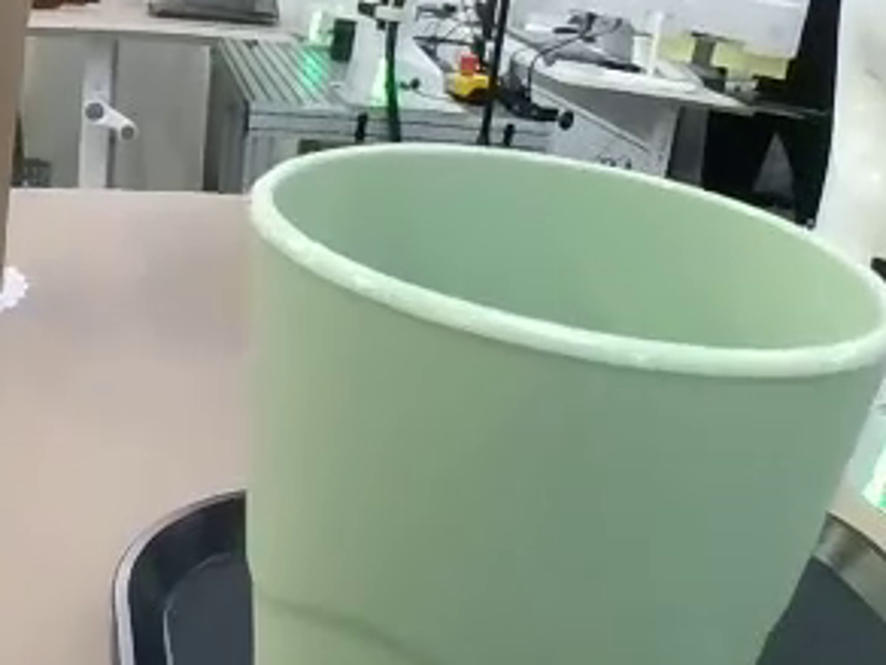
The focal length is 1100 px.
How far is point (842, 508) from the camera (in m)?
0.44
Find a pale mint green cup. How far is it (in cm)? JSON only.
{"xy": [565, 393], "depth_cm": 10.6}
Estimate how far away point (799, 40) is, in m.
2.06
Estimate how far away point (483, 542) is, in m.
0.12
